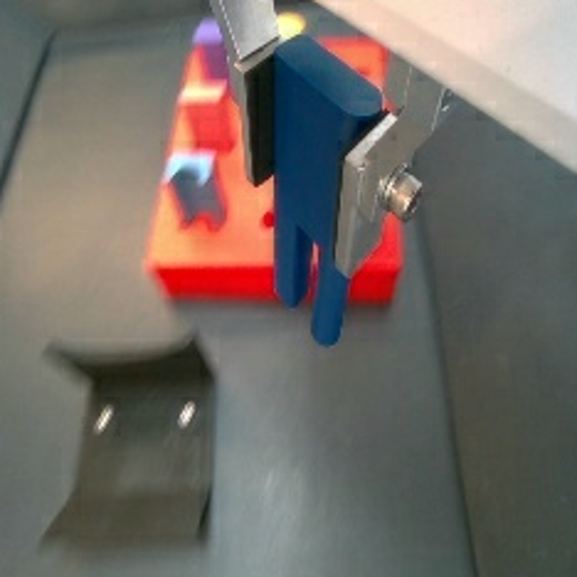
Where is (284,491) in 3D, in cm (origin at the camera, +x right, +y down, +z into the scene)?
(-0.3, 12.7, 32.1)

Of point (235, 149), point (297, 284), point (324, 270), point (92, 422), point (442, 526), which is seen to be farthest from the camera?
point (235, 149)

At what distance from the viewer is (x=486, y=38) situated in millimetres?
63

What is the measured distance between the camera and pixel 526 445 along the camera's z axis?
0.896ft

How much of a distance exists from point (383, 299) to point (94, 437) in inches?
11.02

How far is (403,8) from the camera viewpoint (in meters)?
0.071

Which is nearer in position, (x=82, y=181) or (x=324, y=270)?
(x=324, y=270)

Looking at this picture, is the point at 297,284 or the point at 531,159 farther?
the point at 531,159

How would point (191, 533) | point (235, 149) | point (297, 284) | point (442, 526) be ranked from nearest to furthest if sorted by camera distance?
point (297, 284)
point (191, 533)
point (442, 526)
point (235, 149)

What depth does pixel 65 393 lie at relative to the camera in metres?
0.367

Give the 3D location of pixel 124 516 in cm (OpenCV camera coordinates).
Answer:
(-12.7, 13.2, 29.8)

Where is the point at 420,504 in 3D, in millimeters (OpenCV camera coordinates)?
(106, 130, 309)

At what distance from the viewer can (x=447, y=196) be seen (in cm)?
37.5

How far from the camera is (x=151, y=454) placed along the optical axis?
0.333 m

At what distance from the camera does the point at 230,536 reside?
312 millimetres

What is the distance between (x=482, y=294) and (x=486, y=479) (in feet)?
0.365

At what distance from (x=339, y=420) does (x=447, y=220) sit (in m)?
0.177

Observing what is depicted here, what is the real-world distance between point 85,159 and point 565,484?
1.755ft

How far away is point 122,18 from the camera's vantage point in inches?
22.04

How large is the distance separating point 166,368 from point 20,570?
16.6cm

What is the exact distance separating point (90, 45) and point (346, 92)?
0.586 meters

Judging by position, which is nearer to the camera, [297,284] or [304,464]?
[297,284]

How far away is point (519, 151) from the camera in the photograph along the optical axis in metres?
0.323
